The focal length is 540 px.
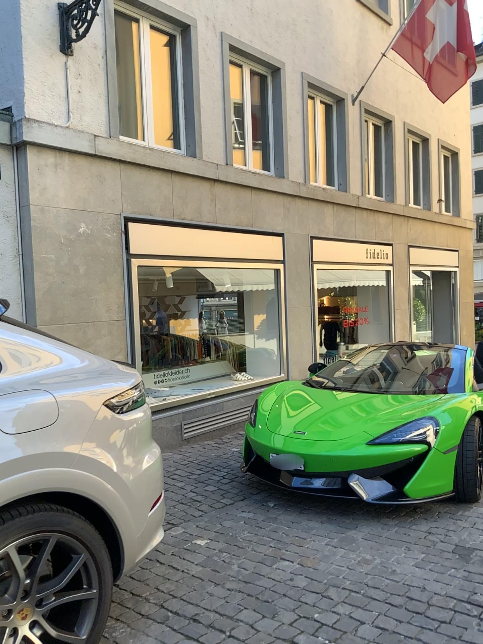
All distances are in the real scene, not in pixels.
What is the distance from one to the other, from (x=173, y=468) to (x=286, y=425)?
131cm

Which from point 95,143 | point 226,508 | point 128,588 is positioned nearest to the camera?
point 128,588

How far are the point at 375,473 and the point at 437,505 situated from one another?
1.58ft

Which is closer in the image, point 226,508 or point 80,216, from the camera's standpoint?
point 226,508

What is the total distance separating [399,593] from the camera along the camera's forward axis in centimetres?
261

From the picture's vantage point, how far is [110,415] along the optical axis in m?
2.30

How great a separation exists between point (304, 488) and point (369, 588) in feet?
5.18

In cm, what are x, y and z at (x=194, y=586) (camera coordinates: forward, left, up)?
(276, 24, -139)

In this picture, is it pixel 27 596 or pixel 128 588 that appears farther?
pixel 128 588

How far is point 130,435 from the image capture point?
2361mm

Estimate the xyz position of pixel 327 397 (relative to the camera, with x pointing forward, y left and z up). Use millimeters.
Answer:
(4559, -736, -701)

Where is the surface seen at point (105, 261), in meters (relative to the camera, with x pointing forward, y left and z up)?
(4.95, 1.24, 0.49)

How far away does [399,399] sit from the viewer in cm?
425

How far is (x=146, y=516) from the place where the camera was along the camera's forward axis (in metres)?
2.44

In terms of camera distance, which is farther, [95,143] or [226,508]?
[95,143]

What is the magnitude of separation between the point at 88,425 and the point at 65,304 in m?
2.75

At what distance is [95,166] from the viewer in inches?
190

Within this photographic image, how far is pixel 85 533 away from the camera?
2.06 metres

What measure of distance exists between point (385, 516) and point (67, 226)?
11.4ft

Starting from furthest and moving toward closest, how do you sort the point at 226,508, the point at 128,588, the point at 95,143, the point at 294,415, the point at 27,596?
the point at 95,143 > the point at 294,415 > the point at 226,508 > the point at 128,588 > the point at 27,596

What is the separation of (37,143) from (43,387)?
3063 millimetres

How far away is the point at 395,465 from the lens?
3.75 metres

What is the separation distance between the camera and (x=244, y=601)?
2.60m
